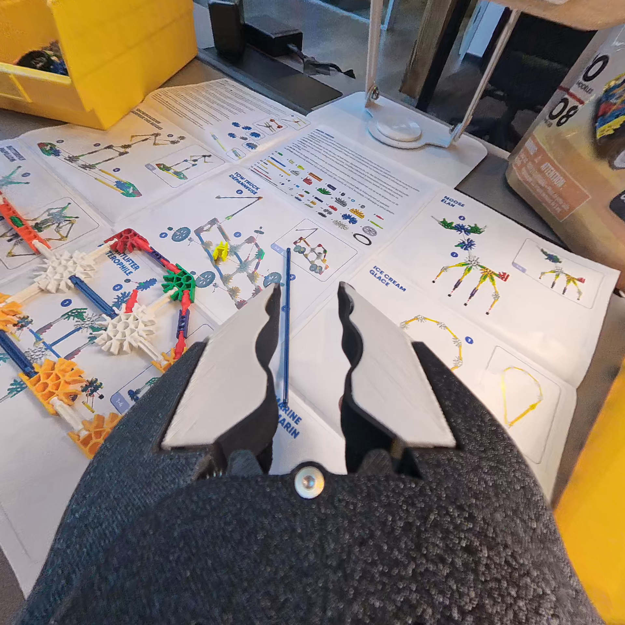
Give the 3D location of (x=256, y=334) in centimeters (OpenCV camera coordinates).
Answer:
(-2.0, 0.8, 9.7)

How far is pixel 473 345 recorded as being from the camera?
206mm

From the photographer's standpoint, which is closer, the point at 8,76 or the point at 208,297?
the point at 208,297

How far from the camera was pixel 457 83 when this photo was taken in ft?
7.66

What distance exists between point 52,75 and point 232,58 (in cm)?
30.1

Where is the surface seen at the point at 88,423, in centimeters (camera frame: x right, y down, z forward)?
(-13.1, 6.5, 15.4)

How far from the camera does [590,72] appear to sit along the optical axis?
26.6cm

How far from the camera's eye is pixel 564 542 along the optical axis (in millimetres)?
134

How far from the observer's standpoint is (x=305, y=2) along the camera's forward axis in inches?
126.38

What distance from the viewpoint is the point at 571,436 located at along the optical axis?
7.00 inches

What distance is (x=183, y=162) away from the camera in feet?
0.95

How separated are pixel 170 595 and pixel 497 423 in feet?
0.25

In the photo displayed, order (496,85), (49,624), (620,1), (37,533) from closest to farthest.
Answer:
1. (49,624)
2. (37,533)
3. (620,1)
4. (496,85)

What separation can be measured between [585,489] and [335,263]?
0.710 feet

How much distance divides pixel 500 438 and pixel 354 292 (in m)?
0.08

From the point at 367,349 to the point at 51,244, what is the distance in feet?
0.91

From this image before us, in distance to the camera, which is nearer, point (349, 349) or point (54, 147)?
point (349, 349)

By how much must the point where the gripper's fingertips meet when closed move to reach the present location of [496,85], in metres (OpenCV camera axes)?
(0.956, -1.162, 1.206)

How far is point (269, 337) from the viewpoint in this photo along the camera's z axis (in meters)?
0.10

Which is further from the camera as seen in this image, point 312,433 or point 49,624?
point 312,433

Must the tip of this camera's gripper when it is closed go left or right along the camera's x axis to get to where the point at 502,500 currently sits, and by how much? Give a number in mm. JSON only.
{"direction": "right", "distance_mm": 38}

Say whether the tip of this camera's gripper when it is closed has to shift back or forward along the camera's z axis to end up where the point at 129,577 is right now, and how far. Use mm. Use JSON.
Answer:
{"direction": "back", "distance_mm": 112}

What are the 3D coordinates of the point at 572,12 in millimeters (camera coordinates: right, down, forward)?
(194, -223, 195)

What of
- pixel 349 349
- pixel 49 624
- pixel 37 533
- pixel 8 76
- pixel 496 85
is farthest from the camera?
pixel 496 85

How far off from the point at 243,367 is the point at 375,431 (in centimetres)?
4.3

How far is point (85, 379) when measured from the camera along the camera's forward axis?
0.550ft

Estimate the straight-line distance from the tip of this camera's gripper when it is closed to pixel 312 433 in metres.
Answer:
0.09
